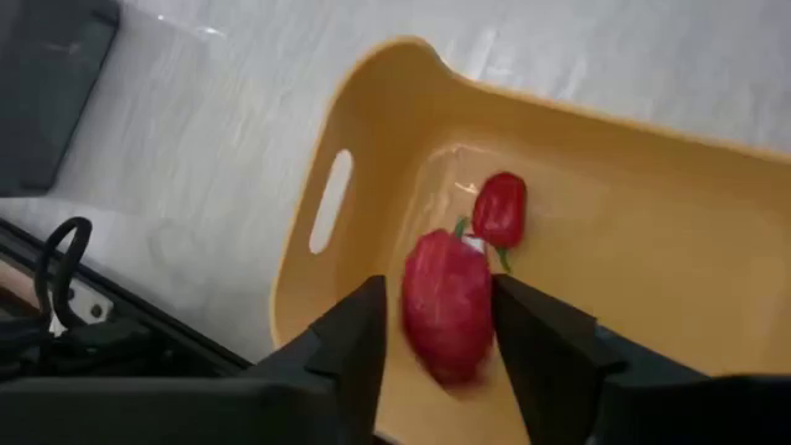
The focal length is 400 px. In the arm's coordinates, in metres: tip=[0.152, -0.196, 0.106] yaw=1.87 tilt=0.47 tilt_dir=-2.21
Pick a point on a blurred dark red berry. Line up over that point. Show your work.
Blurred dark red berry: at (448, 303)
Going straight down, the gripper lands at: (435, 295)
Error right in the picture ≈ 0.003 m
Error up in the picture ≈ -0.002 m
Picture right, in the arm's axes = (cos(yaw), sin(yaw)) = (cos(1.87), sin(1.87)) = (-0.295, 0.956)
Picture up, in the arm's axes = (-sin(yaw), cos(yaw)) = (-0.956, -0.295)
Move = error right × picture right + error up × picture up = 0.003 × (-0.295, 0.956) + (-0.002) × (-0.956, -0.295) = (0.001, 0.003) m
Target = tip + move = (0.152, -0.196) + (0.001, 0.003) = (0.153, -0.193) m
Distance to move = √(0.001² + 0.003²) = 0.003 m
Lined up before the move (within 0.02 m)? 0.003 < 0.02, so yes
